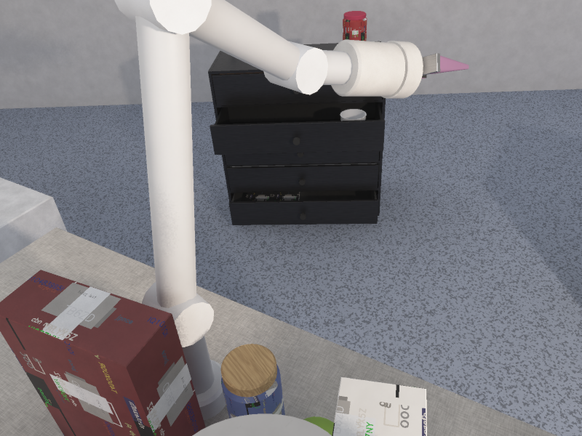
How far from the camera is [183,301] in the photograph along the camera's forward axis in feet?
1.618

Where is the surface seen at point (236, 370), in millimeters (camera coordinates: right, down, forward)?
(-53, 151, 482)

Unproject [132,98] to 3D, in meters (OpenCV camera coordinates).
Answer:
(-1.047, -0.792, 3.232)

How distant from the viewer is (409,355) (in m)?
1.482

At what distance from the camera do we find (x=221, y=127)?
1.705 meters

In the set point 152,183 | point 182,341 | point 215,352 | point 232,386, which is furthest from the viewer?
point 215,352

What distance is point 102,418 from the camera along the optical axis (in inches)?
18.40

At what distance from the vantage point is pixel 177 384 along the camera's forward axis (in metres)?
0.452

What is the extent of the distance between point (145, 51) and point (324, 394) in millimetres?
443

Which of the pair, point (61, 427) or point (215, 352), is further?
point (215, 352)

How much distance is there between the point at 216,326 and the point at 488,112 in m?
2.571

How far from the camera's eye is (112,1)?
2879 mm

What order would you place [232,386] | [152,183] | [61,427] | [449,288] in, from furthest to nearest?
1. [449,288]
2. [61,427]
3. [232,386]
4. [152,183]

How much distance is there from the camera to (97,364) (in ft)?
1.306

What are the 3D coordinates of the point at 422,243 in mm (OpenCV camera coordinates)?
(512, 101, 1904)

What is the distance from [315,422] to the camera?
512 millimetres

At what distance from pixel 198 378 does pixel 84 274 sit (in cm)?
36.3

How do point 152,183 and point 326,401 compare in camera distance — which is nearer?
point 152,183

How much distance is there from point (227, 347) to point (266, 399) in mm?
204

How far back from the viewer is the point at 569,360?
1434 millimetres

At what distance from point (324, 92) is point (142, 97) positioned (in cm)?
142.1

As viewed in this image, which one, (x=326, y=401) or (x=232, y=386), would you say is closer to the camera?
(x=232, y=386)

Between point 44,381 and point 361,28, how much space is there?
5.377ft
